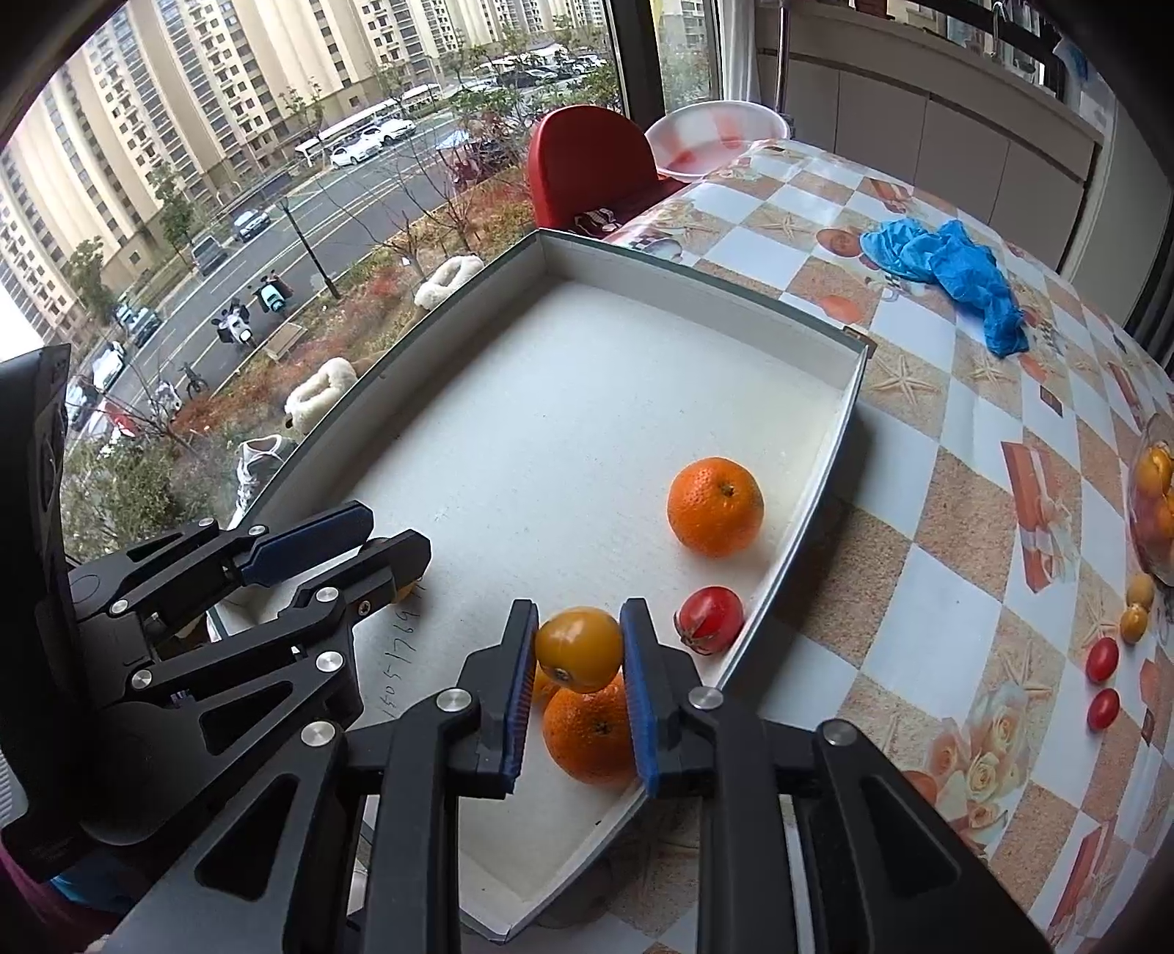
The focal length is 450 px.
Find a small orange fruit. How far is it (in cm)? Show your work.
Pixel: (715, 498)
Opposite edges: (696, 461), (733, 551)
Span in pixels = √((733 − 696)² + (551 − 461)²) = 97 px
Real span ≈ 3.6 cm
Distance = focal length × real span ÷ span in pixels = 450 × 3.6 ÷ 97 = 16.7 cm
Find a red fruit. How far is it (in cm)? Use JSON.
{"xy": [711, 617], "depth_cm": 14.4}
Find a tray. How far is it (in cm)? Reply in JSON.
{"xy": [527, 428], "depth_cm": 21.6}
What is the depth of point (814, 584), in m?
0.165
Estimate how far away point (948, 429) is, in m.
0.185
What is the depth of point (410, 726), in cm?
6.8
